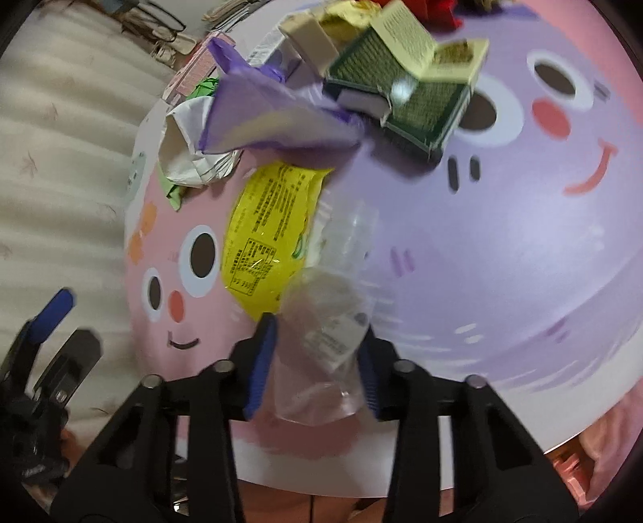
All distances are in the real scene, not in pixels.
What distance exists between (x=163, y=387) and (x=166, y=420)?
0.01 meters

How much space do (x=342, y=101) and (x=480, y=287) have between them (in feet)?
0.44

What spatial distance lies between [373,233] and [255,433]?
18.9 cm

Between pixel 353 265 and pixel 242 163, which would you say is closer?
pixel 353 265

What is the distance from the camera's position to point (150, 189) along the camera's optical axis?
0.979 ft

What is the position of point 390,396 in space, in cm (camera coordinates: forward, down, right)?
(6.3, 4.3, 2.2)

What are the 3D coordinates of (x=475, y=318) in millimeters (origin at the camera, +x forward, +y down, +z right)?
(107, 34, 83)

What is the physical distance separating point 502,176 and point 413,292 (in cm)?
8.5

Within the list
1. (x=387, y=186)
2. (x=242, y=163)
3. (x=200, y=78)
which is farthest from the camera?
(x=200, y=78)

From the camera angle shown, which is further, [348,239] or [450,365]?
[348,239]

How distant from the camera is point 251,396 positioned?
0.212ft

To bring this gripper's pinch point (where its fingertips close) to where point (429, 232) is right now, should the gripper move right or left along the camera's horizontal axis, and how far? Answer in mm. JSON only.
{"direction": "right", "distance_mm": 60}

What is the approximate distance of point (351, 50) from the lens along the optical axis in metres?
0.11

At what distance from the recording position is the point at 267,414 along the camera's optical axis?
0.532 feet

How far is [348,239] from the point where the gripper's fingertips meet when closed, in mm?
51

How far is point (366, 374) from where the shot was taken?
7.8cm

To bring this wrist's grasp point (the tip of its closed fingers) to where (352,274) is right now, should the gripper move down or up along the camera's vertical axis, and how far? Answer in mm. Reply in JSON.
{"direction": "up", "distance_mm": 24}

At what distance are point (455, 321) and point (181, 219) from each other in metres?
0.26

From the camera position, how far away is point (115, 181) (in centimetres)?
39.5

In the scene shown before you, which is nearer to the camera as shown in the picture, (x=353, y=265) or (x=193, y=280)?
(x=353, y=265)

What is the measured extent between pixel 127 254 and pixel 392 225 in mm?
409

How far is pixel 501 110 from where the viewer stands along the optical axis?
0.339ft

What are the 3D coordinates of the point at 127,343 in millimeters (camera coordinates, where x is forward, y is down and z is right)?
(329, 165, -346)

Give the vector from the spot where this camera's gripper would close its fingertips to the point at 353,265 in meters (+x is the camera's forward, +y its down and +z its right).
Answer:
(0.013, -0.029, 0.021)

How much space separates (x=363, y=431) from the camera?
0.414 feet

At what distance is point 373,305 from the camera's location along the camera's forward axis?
0.440 ft

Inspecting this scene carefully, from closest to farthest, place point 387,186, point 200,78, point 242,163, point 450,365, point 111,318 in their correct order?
point 450,365
point 387,186
point 242,163
point 200,78
point 111,318
